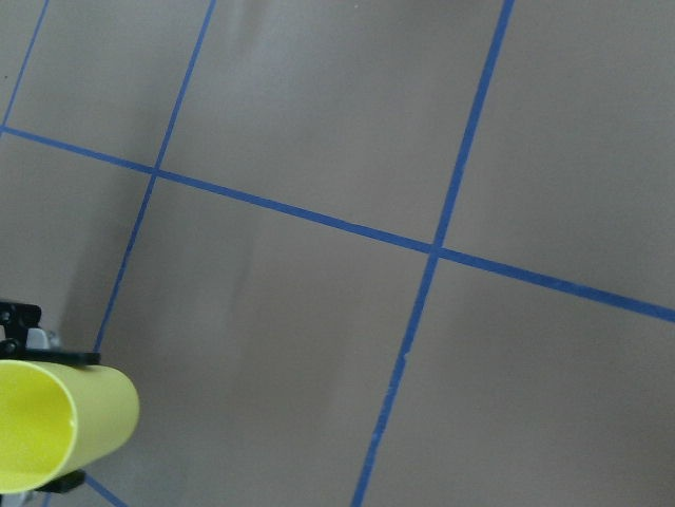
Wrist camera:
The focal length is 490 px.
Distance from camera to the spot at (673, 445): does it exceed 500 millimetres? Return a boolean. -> False
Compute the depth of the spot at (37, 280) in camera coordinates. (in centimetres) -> 72.0 centimetres.
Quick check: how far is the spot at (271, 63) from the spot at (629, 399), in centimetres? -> 50.8 centimetres.
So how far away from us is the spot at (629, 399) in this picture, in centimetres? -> 37.4 centimetres.
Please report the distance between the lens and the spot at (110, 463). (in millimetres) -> 596 millimetres.
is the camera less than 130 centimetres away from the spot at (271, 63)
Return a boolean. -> True
